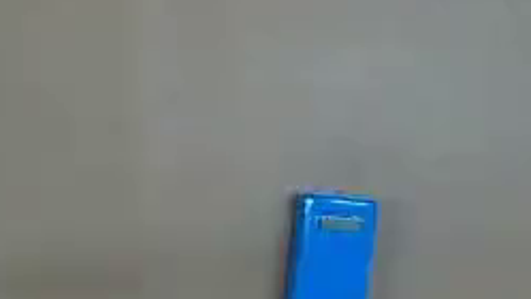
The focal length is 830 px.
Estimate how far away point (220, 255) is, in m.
0.60
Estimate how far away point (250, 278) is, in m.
0.60
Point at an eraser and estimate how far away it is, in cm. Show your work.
Position in the image: (333, 272)
Endpoints: (284, 268), (371, 276)
Apparent size = sqrt((371 - 284)**2 + (276 - 268)**2) = 87 px
Actual size ~ 6.0 cm
Distance = focal length * actual size / apparent size = 830 * 6.0 / 87 = 57.2 cm
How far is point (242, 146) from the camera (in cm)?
59.2
